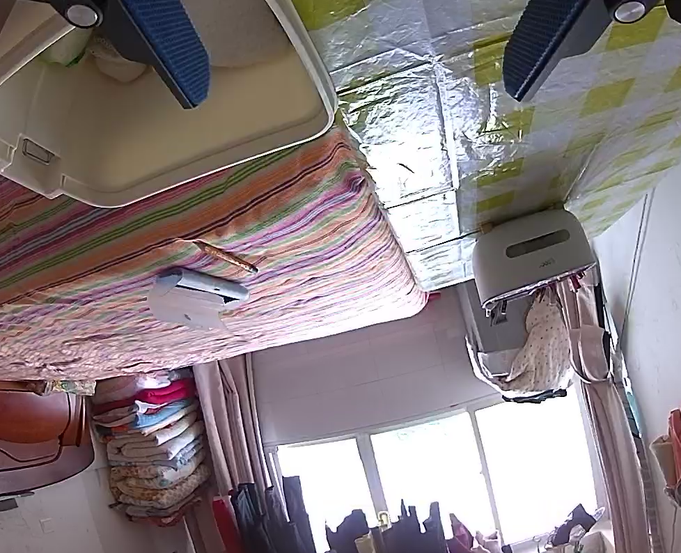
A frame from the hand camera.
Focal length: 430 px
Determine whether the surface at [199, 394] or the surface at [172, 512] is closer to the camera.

The surface at [172, 512].

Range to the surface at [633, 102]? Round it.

13 inches.

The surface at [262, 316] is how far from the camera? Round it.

36 inches.

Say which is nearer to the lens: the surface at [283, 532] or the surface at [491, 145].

The surface at [491, 145].

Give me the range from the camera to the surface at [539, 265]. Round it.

24 inches.

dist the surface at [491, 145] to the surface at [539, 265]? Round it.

12 inches.

